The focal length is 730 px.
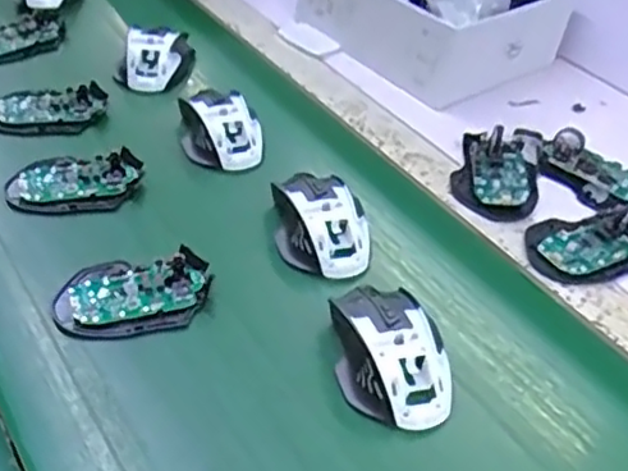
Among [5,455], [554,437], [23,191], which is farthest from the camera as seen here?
[23,191]

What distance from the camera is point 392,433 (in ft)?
1.574

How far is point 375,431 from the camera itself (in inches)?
18.89

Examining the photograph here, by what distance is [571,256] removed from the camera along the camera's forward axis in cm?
61.3

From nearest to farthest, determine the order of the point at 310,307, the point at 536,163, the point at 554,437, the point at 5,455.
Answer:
the point at 5,455
the point at 554,437
the point at 310,307
the point at 536,163

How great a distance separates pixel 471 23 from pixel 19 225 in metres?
0.465

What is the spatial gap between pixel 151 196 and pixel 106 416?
0.725ft

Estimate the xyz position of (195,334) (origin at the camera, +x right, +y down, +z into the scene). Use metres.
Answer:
(-0.086, 0.071, 0.519)

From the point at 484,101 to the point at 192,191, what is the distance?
335 mm

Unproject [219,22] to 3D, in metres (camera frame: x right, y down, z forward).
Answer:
(-0.117, -0.259, 0.900)

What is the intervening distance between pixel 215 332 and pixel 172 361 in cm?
4.0

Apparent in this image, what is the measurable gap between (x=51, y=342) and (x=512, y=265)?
36.3cm

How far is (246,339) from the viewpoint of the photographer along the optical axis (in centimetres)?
51.9

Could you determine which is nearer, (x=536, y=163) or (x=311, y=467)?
(x=311, y=467)

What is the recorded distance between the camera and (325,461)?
0.458 meters

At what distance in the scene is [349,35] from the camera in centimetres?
83.0

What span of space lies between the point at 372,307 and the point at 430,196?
0.179 metres

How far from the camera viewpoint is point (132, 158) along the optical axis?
2.116 ft

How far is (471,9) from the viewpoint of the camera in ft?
2.480

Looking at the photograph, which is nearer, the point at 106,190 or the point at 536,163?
the point at 106,190

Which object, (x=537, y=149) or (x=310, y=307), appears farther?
(x=537, y=149)

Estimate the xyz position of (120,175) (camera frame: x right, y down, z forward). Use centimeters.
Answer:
(-16.8, -5.2, 62.7)

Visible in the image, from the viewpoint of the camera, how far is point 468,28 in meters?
0.734
